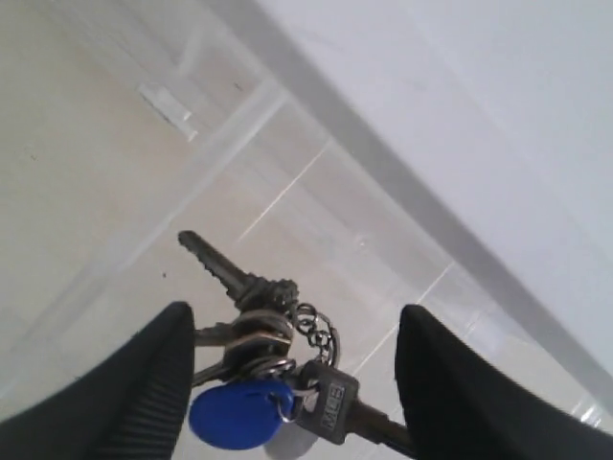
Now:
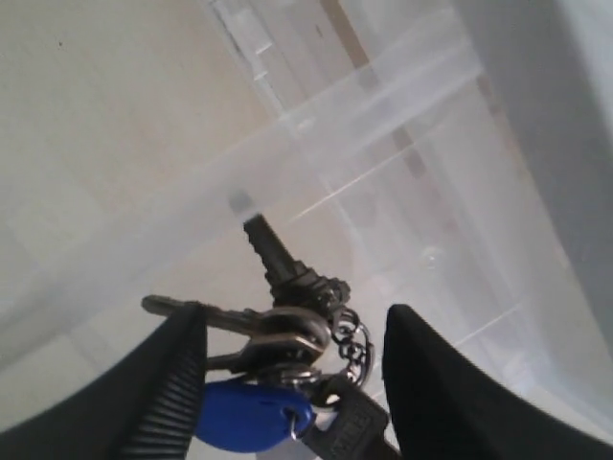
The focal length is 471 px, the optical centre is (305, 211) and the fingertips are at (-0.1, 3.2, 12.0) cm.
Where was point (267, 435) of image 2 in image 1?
[262, 424]
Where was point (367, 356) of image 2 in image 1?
[333, 340]
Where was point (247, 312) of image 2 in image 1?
[218, 326]
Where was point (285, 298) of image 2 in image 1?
[247, 307]
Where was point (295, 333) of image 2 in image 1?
[261, 332]
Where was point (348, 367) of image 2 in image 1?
[320, 353]
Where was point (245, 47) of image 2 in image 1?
[173, 117]
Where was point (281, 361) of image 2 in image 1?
[256, 357]
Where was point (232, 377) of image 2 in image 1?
[221, 383]
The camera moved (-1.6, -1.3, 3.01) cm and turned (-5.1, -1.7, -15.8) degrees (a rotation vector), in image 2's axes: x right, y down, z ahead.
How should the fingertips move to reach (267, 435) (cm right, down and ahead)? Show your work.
Match in image 1: (262, 424)
Lens distortion: small
Corrected for the turn = (262, 424) rotated by (5.1, 1.7, 15.8) degrees = (228, 358)
Parallax in y = 358 - 435 = -77 px
Pixels from centre = 358 - 211 = 147 px
Depth = (focal length × move down - pixels from centre × move ahead) / parallax = (471 × (-1.3) - 147 × 3.01) / (-77) = (-612.3 - 442.47) / (-77) = -1054.77 / (-77) = 13.7 cm
Right of the camera = (x - centre x) × depth / focal length = (267 - 305) × 13.7 / 471 = -1.1 cm
Down from the camera = (y - centre y) × depth / focal length = (435 - 211) × 13.7 / 471 = 6.5 cm
Offset = (right, down, depth) - fingertips = (-1.1, 6.5, 13.7) - (-0.1, 3.2, 12.0) = (-1.0, 3.3, 1.7) cm
Between the fingers? no
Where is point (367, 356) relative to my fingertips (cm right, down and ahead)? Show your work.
Match in image 1: (333, 340)
Lens distortion: small
Corrected for the turn = (333, 340) rotated by (5.1, 1.7, 15.8) degrees = (316, 301)
Parallax in y = 301 - 356 = -55 px
Pixels from centre = 301 - 211 = 90 px
Depth = (focal length × move down - pixels from centre × move ahead) / parallax = (471 × (-1.3) - 90 × 3.01) / (-55) = (-612.3 - 270.9) / (-55) = -883.2 / (-55) = 16.1 cm
Right of the camera = (x - centre x) × depth / focal length = (367 - 305) × 16.1 / 471 = 2.1 cm
Down from the camera = (y - centre y) × depth / focal length = (356 - 211) × 16.1 / 471 = 5.0 cm
Offset = (right, down, depth) - fingertips = (2.1, 5.0, 16.1) - (-0.1, 3.2, 12.0) = (2.2, 1.8, 4.1) cm
Between the fingers? no
